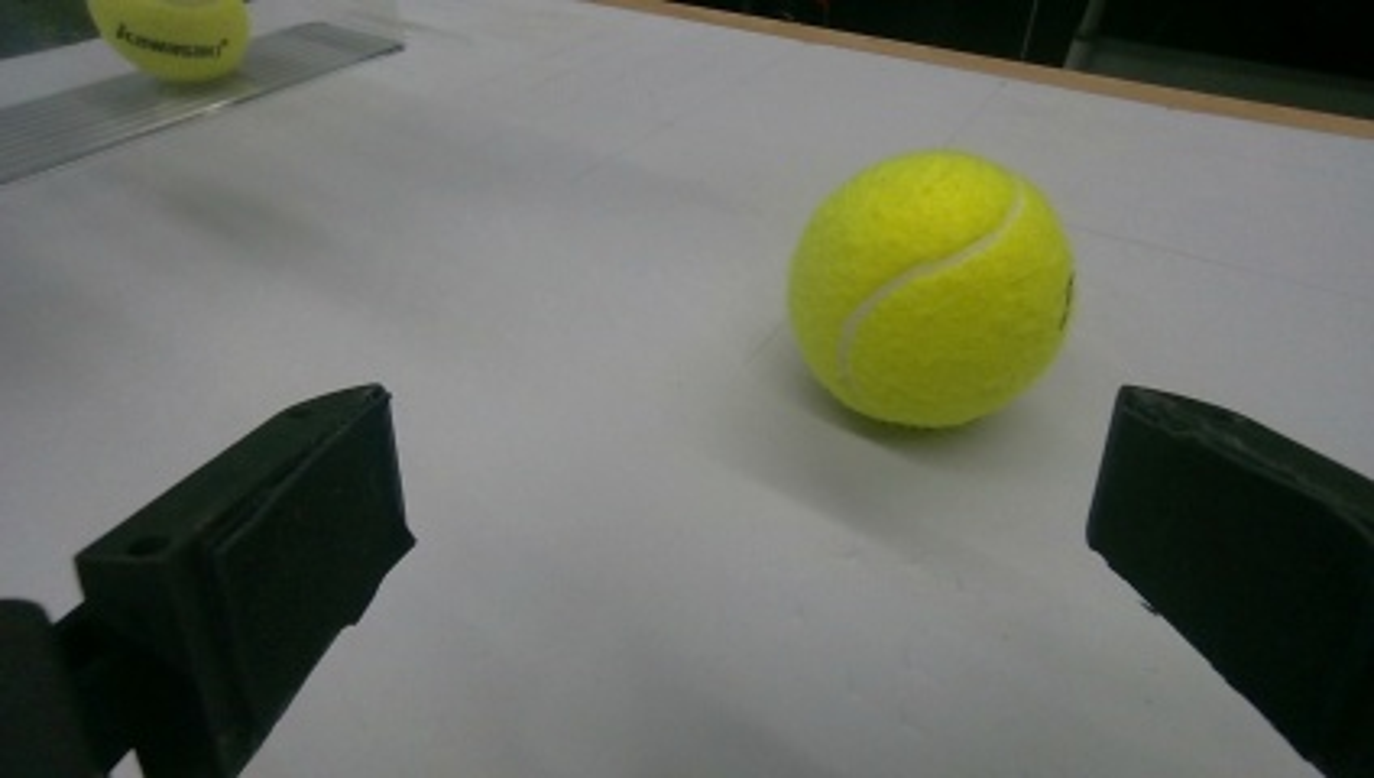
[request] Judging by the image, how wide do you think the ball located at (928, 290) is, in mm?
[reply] Best guess: 60 mm.
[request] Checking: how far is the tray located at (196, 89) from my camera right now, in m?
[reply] 0.368 m from the camera.
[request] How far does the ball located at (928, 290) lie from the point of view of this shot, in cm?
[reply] 14.3 cm from the camera.
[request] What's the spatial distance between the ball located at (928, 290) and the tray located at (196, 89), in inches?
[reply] approx 16.0 in
